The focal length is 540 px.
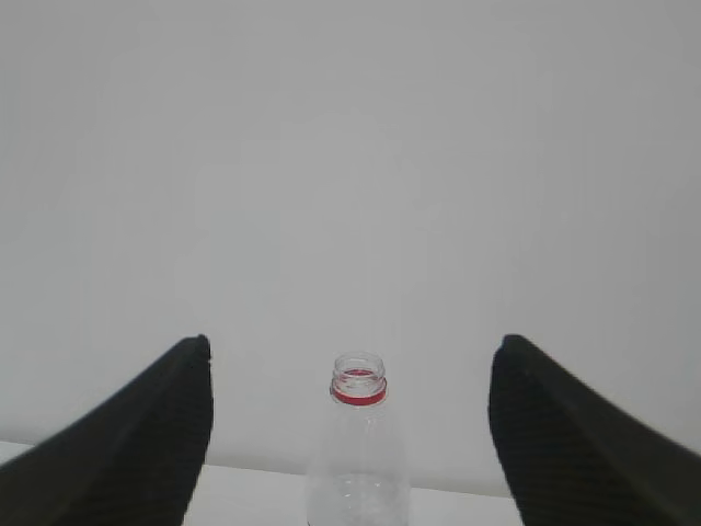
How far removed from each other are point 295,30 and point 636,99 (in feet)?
0.870

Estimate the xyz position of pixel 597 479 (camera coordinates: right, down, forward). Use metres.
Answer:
(0.034, 0.032, 0.074)

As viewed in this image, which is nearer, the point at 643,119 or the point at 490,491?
the point at 643,119

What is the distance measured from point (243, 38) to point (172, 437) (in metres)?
0.396

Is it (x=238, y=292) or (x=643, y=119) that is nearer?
(x=643, y=119)

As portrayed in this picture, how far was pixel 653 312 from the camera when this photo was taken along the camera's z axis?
450mm

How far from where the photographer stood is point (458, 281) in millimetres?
469

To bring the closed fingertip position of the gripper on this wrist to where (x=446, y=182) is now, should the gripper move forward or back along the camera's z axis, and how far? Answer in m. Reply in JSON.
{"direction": "forward", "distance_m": 0.323}

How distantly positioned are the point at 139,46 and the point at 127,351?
0.962 ft

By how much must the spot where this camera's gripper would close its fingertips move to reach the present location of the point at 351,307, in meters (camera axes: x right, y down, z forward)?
(-0.001, 0.034, 0.371)

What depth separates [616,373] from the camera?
18.56 inches

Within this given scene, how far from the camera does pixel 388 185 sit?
1.484ft

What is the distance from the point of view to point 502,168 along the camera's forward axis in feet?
1.423

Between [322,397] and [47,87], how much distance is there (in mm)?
376

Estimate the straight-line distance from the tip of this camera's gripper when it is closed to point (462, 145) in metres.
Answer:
0.341

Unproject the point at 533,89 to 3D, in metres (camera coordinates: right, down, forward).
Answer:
(0.138, -0.117, 0.413)

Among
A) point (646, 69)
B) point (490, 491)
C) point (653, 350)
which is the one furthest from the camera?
point (490, 491)

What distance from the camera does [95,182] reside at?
0.494 meters

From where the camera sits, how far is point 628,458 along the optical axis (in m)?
0.073

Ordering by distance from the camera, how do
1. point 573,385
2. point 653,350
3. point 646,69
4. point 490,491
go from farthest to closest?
point 490,491 > point 653,350 > point 646,69 > point 573,385

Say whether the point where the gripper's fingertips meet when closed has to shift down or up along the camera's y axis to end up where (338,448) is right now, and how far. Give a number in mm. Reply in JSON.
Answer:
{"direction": "down", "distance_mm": 90}

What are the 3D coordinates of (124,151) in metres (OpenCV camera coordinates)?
(-0.203, -0.081, 0.481)

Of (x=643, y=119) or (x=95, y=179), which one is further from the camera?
(x=95, y=179)

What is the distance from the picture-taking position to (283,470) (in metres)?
0.559

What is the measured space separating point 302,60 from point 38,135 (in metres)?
0.254

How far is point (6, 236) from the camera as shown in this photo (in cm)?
52.7
